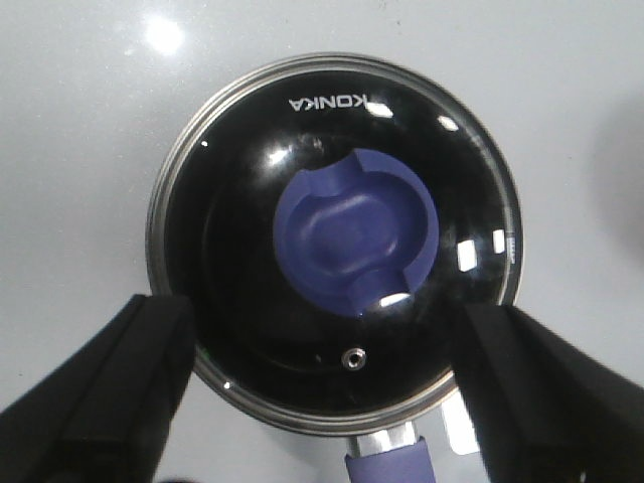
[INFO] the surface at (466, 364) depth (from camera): 10 centimetres
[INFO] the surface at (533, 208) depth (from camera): 33 centimetres
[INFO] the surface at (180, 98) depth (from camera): 32 centimetres
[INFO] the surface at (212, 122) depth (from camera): 23 centimetres
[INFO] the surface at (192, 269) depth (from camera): 22 centimetres
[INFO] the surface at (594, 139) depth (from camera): 34 centimetres
